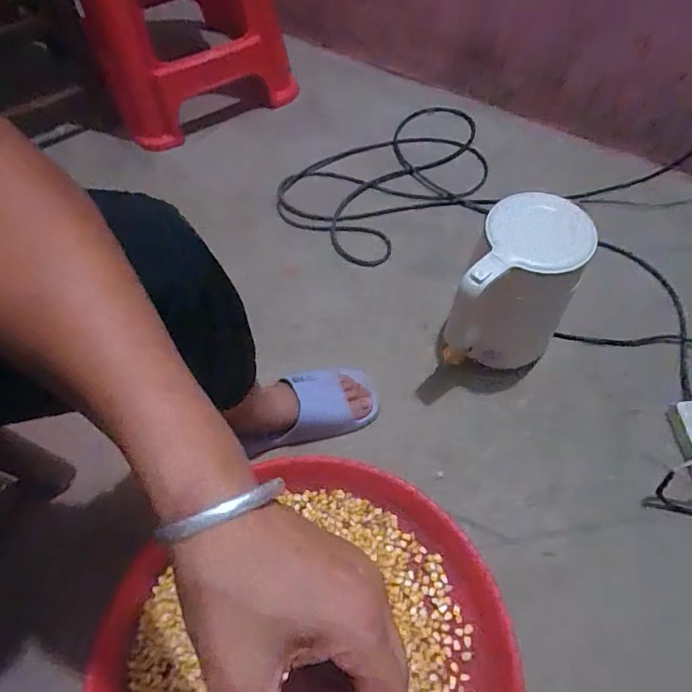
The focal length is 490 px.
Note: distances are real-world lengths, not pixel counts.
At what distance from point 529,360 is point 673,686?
416 millimetres

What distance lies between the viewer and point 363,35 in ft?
4.209

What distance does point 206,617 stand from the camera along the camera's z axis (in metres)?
0.198

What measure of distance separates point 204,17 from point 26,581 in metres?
1.258

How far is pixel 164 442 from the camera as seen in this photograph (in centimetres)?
21.9

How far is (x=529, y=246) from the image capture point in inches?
23.23

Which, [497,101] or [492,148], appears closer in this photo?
[492,148]

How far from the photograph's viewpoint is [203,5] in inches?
46.03

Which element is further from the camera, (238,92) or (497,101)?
(497,101)

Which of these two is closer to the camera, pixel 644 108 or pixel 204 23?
pixel 644 108

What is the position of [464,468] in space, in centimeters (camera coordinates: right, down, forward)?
(17.0, 17.6, 70.9)

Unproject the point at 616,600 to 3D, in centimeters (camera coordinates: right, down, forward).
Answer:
(33.2, 31.3, 60.8)

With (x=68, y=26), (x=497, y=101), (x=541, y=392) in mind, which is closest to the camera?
(x=541, y=392)

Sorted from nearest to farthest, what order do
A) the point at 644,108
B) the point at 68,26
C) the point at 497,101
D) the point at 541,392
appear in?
the point at 541,392, the point at 68,26, the point at 644,108, the point at 497,101

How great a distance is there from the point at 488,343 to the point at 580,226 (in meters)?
0.204

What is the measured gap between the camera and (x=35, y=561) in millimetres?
574

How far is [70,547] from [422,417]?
489 mm

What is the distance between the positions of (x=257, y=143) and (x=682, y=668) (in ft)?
3.838

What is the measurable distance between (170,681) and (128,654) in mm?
60

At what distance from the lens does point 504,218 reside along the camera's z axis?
0.620 m

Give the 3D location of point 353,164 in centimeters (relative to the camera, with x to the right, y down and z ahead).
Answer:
(1.7, -38.3, 104.4)

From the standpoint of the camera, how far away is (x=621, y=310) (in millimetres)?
813

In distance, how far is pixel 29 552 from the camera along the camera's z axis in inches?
22.69
